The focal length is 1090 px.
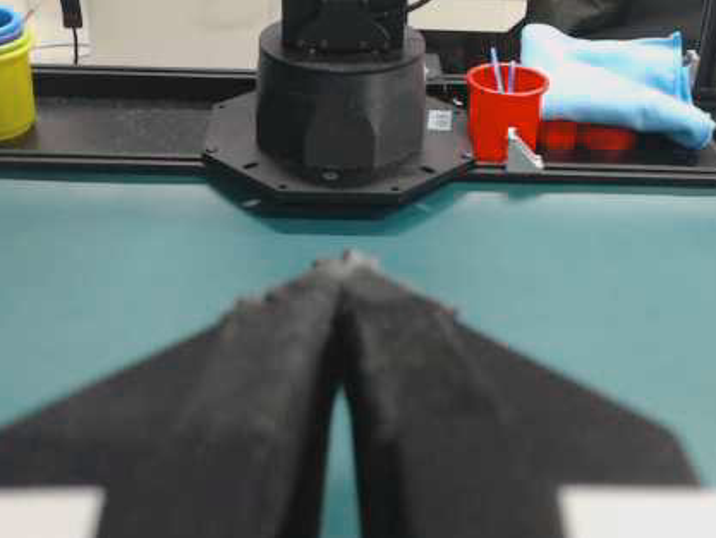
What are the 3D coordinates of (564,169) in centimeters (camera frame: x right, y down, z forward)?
(16.3, -7.9, 86.9)

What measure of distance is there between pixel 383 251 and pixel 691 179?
0.272 m

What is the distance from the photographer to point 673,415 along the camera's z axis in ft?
2.038

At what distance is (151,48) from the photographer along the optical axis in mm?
1354

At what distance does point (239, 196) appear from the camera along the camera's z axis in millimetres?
837

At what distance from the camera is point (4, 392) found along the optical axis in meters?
0.616

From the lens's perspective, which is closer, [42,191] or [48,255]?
[48,255]

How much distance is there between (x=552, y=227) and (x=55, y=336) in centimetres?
36.6

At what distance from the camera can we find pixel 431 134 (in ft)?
2.940

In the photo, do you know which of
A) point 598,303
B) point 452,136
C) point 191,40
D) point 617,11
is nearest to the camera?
point 598,303

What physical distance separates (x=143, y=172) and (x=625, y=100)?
0.401 metres

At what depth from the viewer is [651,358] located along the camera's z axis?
669 millimetres

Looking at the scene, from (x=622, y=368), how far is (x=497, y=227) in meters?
0.183

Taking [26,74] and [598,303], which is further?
[26,74]

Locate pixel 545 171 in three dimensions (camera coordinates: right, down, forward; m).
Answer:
(0.147, -0.077, 0.863)

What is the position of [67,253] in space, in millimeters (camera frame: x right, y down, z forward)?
(-202, -11, 753)

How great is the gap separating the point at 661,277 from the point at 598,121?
206mm

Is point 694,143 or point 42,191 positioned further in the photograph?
point 694,143

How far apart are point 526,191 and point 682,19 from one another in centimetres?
130.6

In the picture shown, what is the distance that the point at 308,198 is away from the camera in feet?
2.643

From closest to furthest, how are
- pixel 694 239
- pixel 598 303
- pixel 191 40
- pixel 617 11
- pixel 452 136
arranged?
pixel 598 303 < pixel 694 239 < pixel 452 136 < pixel 191 40 < pixel 617 11

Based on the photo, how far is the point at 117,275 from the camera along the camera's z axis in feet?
2.395

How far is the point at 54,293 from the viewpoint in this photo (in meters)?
0.709
